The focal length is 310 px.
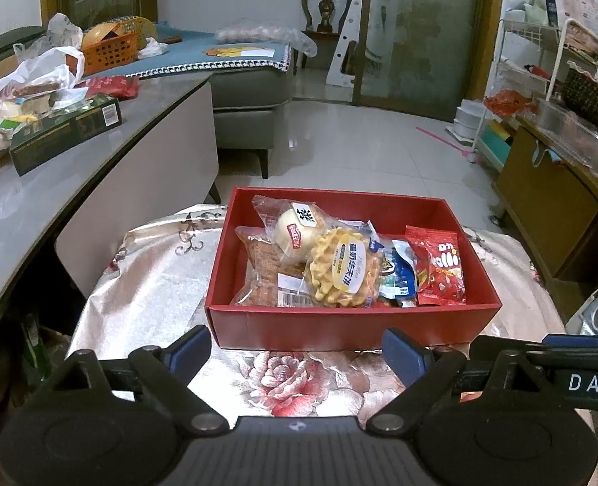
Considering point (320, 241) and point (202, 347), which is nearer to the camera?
point (202, 347)

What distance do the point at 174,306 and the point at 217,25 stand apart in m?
3.13

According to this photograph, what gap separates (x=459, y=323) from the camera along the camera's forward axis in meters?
0.27

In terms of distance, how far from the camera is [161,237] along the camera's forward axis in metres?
0.38

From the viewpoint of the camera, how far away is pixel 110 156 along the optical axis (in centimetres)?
33.0

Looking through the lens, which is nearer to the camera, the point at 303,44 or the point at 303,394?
the point at 303,394

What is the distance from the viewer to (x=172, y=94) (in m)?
0.52

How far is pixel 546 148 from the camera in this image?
59.2 cm

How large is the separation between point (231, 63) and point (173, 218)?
0.56 metres

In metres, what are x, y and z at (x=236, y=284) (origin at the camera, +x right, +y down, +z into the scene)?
(-0.068, 0.044, 0.324)

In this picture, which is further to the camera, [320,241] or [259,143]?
[259,143]

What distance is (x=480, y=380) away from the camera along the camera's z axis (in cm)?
8.1

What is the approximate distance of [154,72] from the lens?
28.11 inches

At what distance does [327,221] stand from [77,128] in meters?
0.39

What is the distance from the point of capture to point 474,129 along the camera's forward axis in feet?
4.56

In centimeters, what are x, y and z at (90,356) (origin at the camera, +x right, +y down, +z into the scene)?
(-6.6, 3.5, 7.6)

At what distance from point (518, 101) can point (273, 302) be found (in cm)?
120.9

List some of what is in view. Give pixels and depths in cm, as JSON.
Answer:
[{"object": "red box", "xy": [336, 327], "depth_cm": 26.1}, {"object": "snacks", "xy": [344, 268], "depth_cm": 28.6}]
